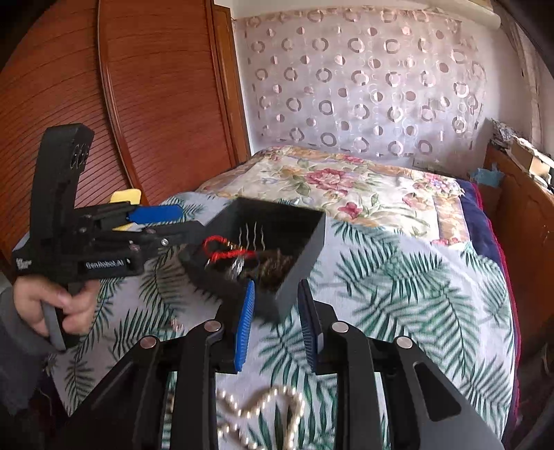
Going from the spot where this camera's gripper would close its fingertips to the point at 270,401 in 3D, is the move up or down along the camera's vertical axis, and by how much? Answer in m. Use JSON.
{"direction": "down", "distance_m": 0.106}

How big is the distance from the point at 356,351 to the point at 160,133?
109.8 cm

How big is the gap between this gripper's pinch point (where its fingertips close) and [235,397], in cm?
11.5

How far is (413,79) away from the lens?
1.129 meters

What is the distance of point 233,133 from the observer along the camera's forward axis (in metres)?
1.285

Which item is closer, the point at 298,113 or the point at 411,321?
the point at 411,321

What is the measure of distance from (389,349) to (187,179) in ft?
3.891

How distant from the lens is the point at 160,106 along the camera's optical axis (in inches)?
30.48

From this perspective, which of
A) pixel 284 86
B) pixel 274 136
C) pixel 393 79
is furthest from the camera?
pixel 274 136

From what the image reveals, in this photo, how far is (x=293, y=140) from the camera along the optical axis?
2.053 metres

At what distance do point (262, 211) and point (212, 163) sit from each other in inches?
42.34

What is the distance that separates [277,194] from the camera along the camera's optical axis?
0.965m

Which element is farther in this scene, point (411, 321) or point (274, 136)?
point (274, 136)

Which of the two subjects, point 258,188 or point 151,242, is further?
point 258,188

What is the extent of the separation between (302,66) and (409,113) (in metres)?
1.049

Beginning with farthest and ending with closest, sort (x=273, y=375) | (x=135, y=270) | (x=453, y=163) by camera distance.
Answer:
(x=453, y=163) > (x=273, y=375) > (x=135, y=270)

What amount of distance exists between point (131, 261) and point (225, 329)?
0.082 metres

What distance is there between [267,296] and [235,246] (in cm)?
12.1

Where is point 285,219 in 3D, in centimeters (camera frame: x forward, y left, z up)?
(27.3, -1.2, 1.7)

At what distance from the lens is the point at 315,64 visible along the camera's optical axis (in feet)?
4.732

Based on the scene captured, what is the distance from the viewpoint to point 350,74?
4.536 ft

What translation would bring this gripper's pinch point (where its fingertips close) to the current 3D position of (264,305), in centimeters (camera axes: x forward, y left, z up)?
(5.3, 1.1, -2.7)

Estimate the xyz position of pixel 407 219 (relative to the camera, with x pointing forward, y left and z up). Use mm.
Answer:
(730, -520, 54)

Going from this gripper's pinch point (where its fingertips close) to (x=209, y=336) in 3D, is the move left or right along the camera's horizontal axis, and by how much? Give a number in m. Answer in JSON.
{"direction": "left", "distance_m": 0.026}

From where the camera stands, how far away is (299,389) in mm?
147

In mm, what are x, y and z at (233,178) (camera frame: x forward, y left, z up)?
(1060, 219, 284)

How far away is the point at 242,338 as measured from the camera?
0.251 ft
